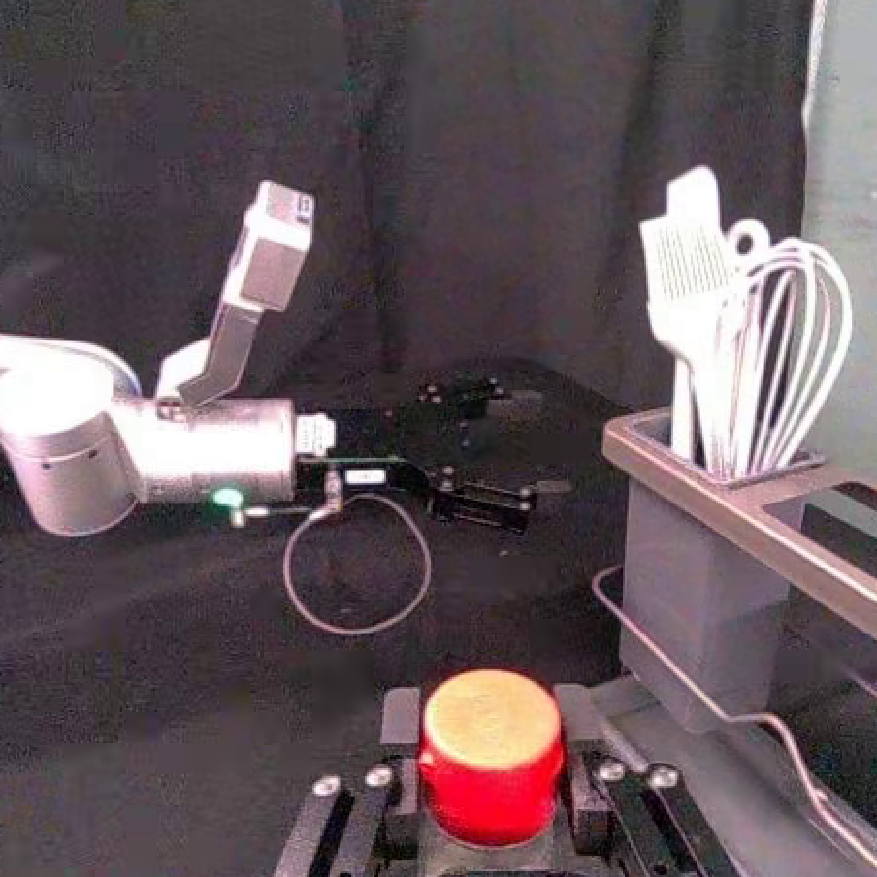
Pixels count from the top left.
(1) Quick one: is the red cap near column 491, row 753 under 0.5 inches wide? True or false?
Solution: False.
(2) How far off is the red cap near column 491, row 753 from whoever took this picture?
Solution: 13.1 centimeters or so.
